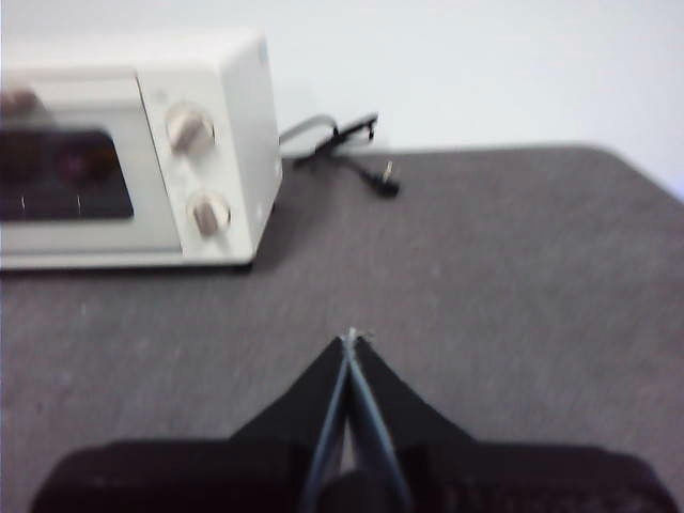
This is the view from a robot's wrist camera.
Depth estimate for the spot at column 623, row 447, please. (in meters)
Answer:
About 0.296 meters.
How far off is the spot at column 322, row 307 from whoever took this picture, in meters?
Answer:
About 0.426 meters.
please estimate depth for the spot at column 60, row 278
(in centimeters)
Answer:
About 47.4 centimeters.
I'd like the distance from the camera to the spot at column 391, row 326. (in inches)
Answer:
About 15.7 inches.
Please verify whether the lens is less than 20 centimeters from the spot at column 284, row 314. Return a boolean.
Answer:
False
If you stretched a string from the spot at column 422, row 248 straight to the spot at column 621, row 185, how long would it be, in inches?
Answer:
About 12.3 inches.
